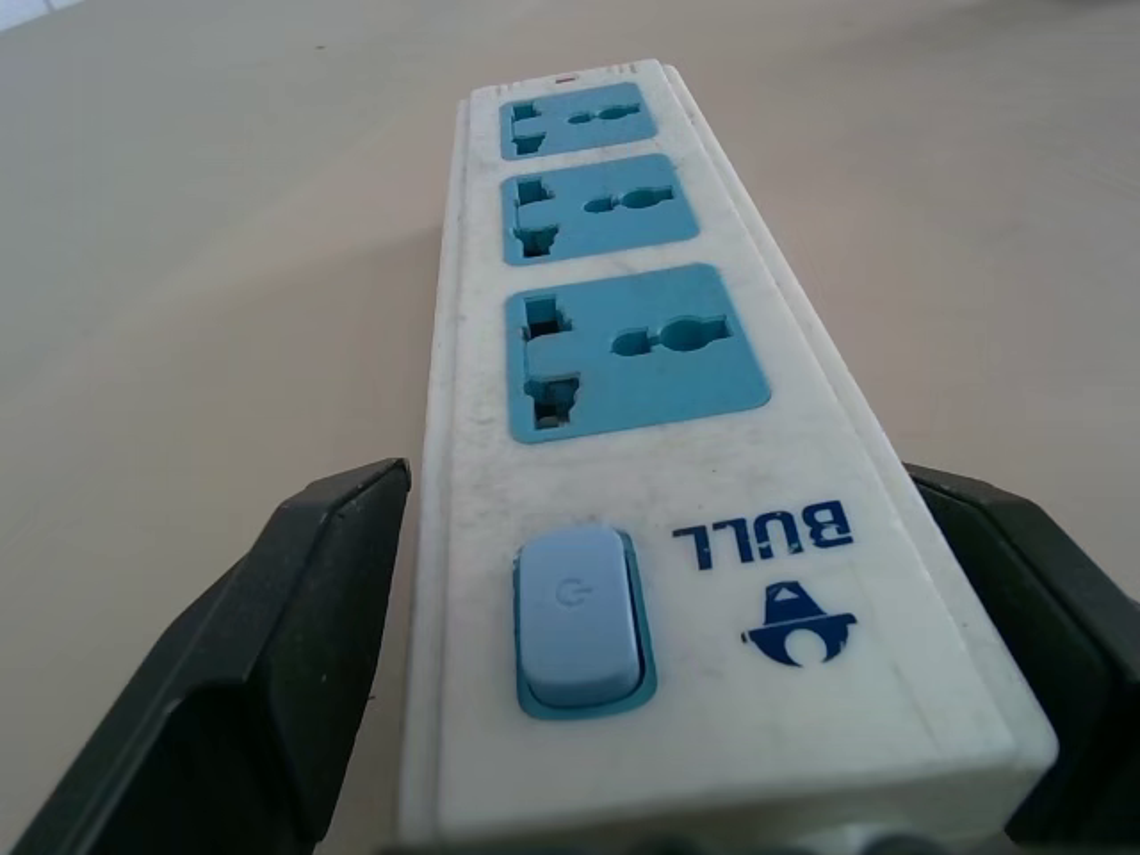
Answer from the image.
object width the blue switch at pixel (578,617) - 1.2 centimeters
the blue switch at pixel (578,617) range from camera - 6.8 centimeters
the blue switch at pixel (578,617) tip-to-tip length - 1.8 centimeters
